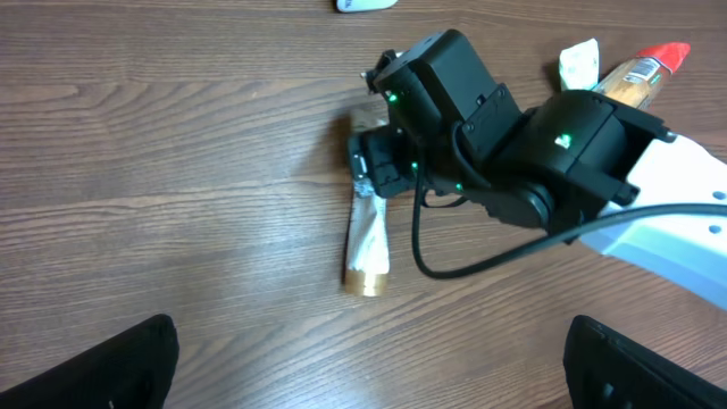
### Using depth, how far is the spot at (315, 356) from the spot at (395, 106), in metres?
Roughly 0.298 m in a straight line.

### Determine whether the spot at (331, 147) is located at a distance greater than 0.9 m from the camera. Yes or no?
No

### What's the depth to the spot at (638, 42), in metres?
Its depth is about 0.645 m.

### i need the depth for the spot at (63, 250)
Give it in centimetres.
Maybe 36.0 cm.

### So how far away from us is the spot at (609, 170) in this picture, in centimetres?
The spot at (609, 170) sits about 20.7 cm away.

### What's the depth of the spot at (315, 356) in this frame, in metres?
The camera is 0.419 m from the spot at (315, 356).

